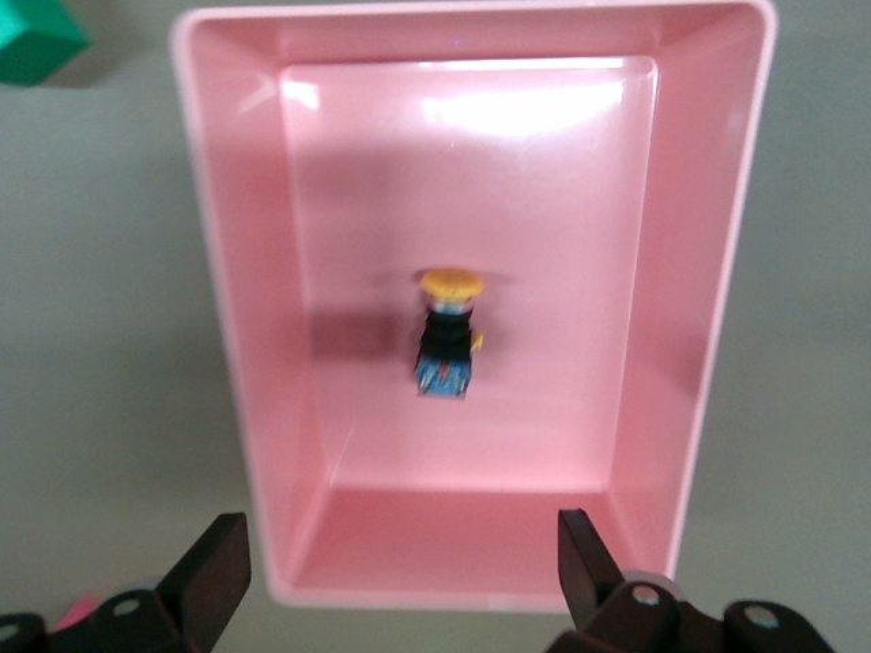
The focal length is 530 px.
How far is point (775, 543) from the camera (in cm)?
41.3
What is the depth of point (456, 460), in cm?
39.9
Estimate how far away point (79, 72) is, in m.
0.316
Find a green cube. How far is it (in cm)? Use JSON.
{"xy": [41, 37], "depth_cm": 27.8}
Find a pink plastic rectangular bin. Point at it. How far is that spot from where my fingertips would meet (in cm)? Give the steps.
Where the fingertips would meet: at (404, 520), depth ~ 16.4 cm
Pink plastic rectangular bin: at (554, 148), depth ~ 31.3 cm
Forward = object depth - fingertip depth = 31.3 - 16.4 = 14.9 cm
Right of the fingertips ~ 8.0 cm
Down from the fingertips ~ -16.7 cm
Distance = sqrt(forward**2 + right**2 + down**2) = sqrt(14.9**2 + 8.0**2 + (-16.7)**2) = 23.8 cm
